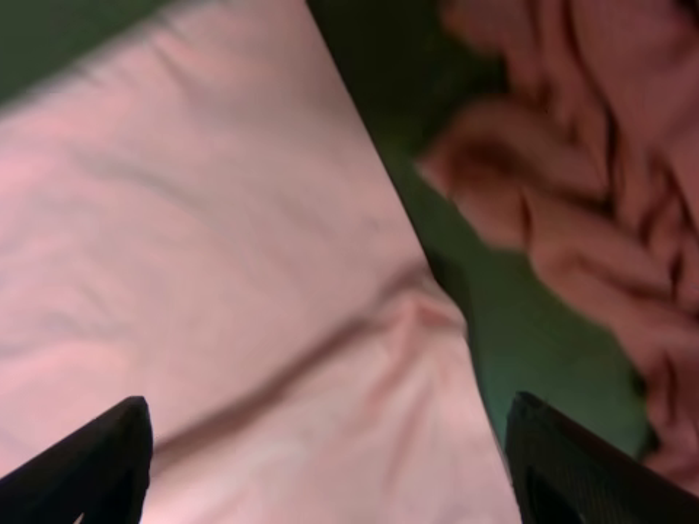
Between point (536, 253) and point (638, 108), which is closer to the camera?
point (638, 108)

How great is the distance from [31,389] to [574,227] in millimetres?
283

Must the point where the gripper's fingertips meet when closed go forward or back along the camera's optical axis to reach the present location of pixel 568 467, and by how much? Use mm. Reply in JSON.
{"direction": "back", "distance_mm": 21}

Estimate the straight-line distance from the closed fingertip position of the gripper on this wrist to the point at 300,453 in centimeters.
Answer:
15.7

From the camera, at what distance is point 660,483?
0.063 m

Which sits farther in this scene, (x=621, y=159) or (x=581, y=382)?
(x=581, y=382)

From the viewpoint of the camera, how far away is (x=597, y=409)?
0.735 feet

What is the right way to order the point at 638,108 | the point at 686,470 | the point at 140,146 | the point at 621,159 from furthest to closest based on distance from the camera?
the point at 140,146 > the point at 686,470 > the point at 621,159 > the point at 638,108

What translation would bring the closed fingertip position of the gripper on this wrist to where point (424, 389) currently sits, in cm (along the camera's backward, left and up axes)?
(-13.6, -4.1, -2.7)

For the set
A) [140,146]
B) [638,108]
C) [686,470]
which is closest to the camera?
[638,108]

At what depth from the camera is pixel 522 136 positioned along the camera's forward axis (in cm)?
19.7

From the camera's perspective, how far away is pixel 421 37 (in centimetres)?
22.3

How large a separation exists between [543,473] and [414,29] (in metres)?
0.203

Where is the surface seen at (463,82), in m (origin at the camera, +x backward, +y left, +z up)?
(-0.222, -0.053, 0.084)

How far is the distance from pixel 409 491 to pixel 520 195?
151 millimetres

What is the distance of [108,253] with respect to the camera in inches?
9.56

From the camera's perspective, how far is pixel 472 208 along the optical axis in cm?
19.9

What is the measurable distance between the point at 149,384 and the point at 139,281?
0.055 meters

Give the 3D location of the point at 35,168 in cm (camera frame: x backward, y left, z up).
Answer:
(-24.5, 17.0, 5.1)

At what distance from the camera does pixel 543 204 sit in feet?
0.610

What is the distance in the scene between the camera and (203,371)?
241 millimetres

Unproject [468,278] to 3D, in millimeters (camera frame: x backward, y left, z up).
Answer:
(-227, -56, -8)

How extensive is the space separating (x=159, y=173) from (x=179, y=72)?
0.053 metres

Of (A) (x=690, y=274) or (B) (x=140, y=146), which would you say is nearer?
(A) (x=690, y=274)

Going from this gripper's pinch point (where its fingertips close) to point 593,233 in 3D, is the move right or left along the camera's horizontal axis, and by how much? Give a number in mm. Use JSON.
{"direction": "right", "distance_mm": 100}

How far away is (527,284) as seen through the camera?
0.224 m

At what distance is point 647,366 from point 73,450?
0.229m
